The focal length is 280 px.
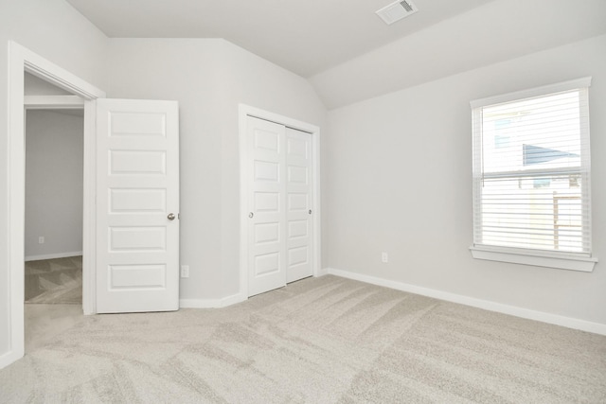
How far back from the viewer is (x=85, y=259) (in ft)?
8.72

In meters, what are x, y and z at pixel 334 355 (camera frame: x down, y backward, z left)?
(1.07, -1.95, -0.22)

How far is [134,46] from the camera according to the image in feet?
9.37

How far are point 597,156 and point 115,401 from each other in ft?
12.3

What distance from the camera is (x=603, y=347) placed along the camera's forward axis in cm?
205

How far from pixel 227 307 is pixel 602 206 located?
337 cm

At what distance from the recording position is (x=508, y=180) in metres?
2.67

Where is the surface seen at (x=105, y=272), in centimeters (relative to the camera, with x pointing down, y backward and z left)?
(67, -265, 186)

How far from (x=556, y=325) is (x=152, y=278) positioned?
11.9 feet

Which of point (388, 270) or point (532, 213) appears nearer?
point (532, 213)

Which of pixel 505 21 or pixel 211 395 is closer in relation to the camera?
pixel 211 395

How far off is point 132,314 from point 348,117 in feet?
11.2

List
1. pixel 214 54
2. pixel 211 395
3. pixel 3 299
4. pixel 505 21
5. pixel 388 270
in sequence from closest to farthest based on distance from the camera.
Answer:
pixel 211 395 < pixel 3 299 < pixel 505 21 < pixel 214 54 < pixel 388 270

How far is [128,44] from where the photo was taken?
9.37ft

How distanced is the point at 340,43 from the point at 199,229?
2.46 metres

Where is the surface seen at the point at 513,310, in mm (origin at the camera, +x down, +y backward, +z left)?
(1021, -2633, -1976)

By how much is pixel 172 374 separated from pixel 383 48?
348 centimetres

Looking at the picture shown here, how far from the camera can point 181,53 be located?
2877 millimetres

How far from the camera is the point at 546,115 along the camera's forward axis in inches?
97.0

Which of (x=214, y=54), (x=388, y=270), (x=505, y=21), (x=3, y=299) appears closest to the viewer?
(x=3, y=299)

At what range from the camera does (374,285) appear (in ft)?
11.8

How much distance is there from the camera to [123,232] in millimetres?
2674
